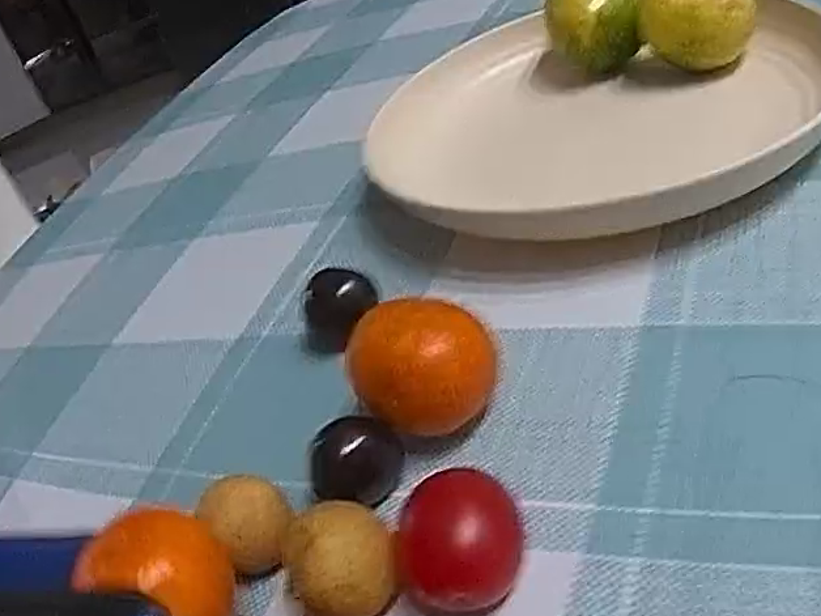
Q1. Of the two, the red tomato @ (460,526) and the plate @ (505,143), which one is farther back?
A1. plate

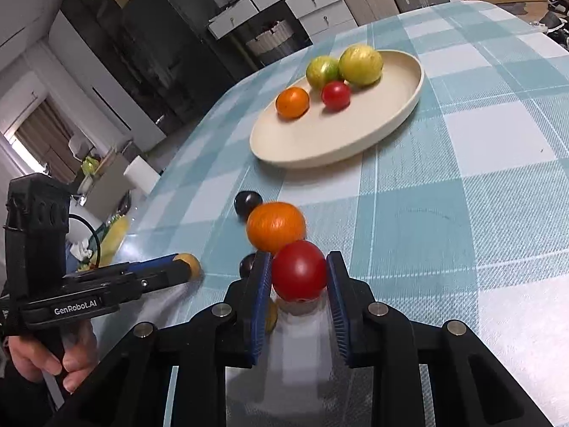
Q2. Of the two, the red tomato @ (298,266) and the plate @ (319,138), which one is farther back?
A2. plate

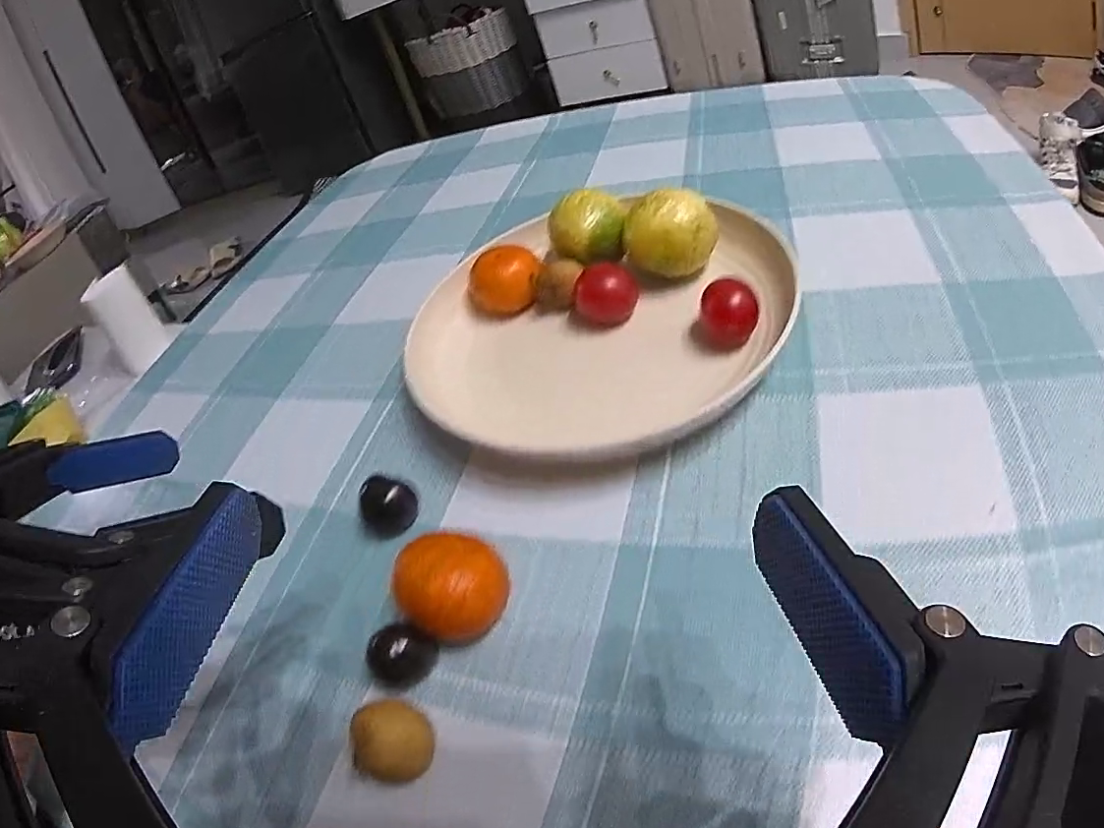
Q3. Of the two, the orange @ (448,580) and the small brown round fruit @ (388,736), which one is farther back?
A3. orange

